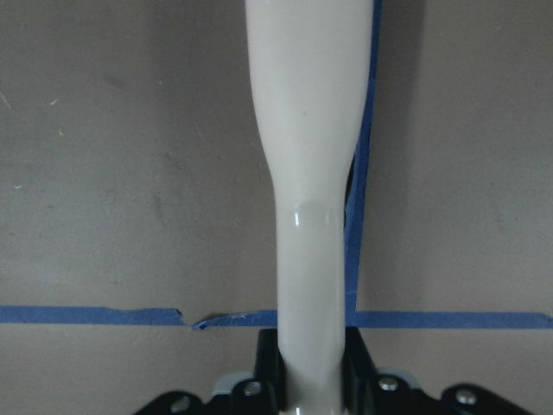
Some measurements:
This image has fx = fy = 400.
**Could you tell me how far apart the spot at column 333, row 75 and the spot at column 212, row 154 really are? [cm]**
7.9 cm.

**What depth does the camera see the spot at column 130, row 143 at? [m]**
0.179 m.

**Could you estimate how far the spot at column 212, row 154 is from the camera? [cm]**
18.1 cm.

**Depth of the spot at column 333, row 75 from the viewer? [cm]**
11.8 cm.

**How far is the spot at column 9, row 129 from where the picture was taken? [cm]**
17.6 cm.

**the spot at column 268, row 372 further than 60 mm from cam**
Yes.

